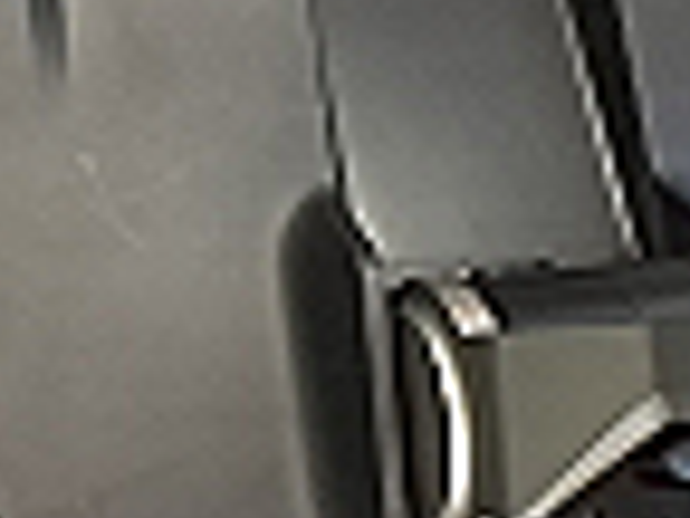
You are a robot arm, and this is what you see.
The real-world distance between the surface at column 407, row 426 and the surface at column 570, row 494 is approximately 9.0 cm.
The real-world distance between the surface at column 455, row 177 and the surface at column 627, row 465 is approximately 24.2 cm.
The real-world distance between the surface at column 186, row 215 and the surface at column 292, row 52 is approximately 10.4 cm.
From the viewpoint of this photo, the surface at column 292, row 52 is 45.3 cm away.
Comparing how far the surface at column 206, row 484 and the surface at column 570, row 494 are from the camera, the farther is the surface at column 206, row 484.
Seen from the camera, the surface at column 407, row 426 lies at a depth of 37.4 cm.
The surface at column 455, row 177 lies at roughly 49.7 cm from the camera.
